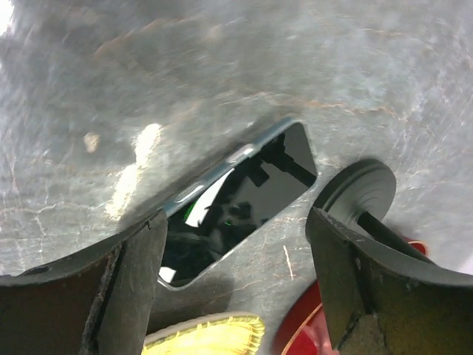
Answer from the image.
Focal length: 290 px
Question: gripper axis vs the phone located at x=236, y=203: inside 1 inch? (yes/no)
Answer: no

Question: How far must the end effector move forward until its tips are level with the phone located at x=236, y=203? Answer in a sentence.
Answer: To be level with the phone located at x=236, y=203, the gripper must still advance 1.6 inches.

